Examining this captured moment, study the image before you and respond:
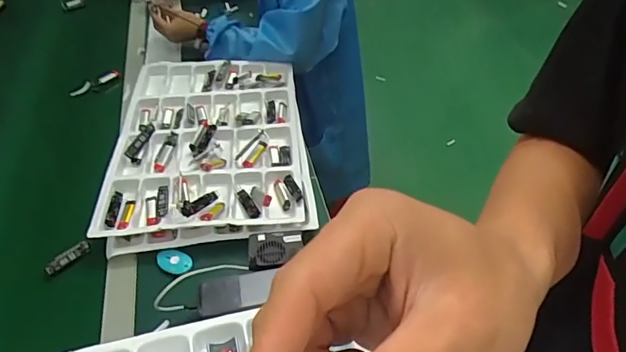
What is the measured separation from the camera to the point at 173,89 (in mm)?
945

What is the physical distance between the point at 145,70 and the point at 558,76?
2.593ft

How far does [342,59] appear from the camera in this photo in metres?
1.152

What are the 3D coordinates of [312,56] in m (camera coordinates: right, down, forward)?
(-0.001, -0.254, 1.038)

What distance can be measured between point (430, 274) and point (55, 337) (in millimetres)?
791

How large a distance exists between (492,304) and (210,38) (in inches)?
38.45

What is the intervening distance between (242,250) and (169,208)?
123 millimetres

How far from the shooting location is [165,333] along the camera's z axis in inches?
17.62

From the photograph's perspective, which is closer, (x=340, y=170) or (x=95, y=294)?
(x=95, y=294)

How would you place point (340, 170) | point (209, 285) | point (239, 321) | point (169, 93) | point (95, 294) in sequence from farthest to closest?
point (340, 170) → point (169, 93) → point (95, 294) → point (209, 285) → point (239, 321)

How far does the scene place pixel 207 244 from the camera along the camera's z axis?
70.8cm

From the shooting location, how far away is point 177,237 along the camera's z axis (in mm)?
717

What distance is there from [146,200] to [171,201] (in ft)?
0.182

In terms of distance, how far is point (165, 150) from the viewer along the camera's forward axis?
0.819 meters

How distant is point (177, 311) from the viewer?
630 millimetres

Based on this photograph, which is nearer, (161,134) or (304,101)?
(161,134)

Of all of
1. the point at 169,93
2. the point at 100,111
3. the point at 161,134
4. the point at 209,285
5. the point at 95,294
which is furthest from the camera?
the point at 100,111

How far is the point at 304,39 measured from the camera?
0.991m

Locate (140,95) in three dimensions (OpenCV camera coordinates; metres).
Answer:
(-0.324, -0.152, 0.921)

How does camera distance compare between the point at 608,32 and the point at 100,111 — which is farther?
the point at 100,111

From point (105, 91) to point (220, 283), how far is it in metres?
0.593

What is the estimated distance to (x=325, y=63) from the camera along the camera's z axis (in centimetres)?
109.6

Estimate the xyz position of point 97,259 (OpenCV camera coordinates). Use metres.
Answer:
(-0.318, 0.123, 0.722)
